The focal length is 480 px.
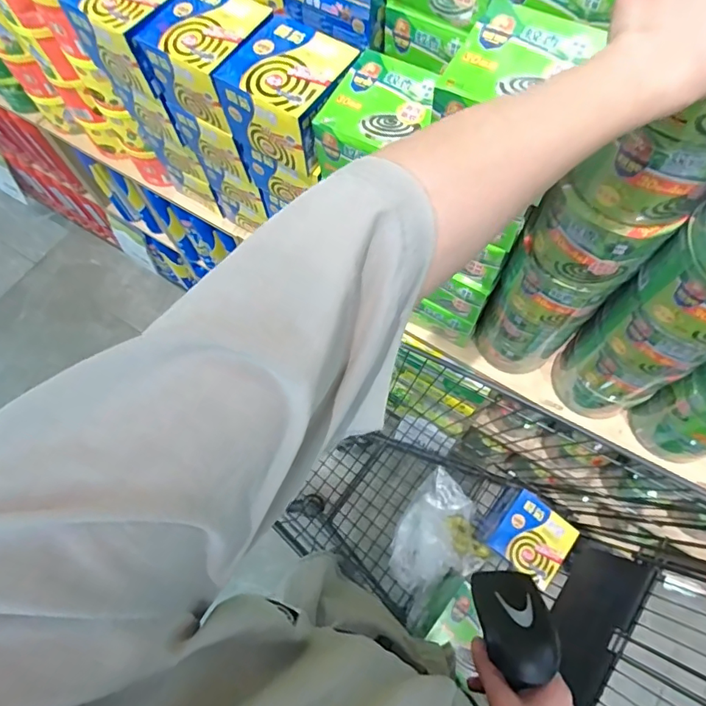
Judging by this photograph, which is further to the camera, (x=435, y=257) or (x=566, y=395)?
(x=566, y=395)

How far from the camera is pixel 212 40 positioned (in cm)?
61.9

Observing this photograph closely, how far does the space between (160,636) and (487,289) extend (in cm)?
61.7

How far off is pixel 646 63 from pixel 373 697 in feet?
1.279

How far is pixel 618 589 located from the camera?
824 mm

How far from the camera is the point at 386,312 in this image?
219 mm

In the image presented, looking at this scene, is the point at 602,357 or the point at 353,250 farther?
the point at 602,357

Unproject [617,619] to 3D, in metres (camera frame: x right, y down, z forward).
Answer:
(0.433, 0.436, 0.800)

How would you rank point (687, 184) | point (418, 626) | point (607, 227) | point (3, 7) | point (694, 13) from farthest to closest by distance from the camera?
1. point (418, 626)
2. point (3, 7)
3. point (607, 227)
4. point (687, 184)
5. point (694, 13)

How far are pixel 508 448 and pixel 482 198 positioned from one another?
1.006 meters

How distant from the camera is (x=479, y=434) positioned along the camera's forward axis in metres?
1.153

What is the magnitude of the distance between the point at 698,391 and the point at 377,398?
597 mm

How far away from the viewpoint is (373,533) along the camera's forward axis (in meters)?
1.066

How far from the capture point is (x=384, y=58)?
0.602 meters

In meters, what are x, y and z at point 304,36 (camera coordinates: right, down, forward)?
(-0.062, -0.410, 0.609)

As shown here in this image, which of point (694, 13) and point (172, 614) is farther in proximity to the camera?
point (694, 13)

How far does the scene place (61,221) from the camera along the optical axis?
217.2 cm

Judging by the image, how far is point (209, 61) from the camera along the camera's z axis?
2.010 ft

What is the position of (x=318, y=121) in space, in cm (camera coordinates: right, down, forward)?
(-4.1, -27.8, 56.7)

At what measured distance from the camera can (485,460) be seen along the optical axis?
115.5 centimetres

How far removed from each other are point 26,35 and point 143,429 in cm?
102.7

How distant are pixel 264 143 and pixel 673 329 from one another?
0.564 metres

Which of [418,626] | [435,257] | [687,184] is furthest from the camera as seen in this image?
[418,626]
